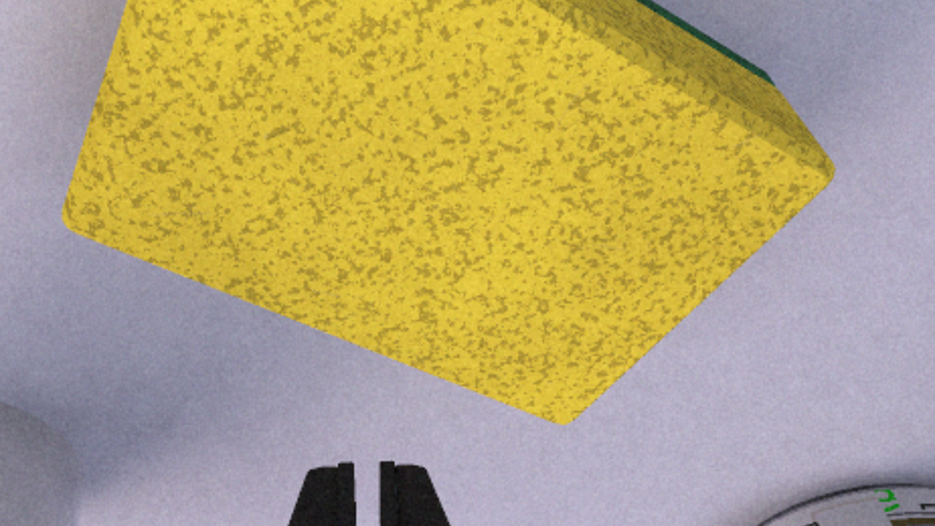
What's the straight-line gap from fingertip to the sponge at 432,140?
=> approximately 5.9 cm
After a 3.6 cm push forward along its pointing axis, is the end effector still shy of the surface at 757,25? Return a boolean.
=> true
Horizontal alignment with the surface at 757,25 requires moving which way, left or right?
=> right
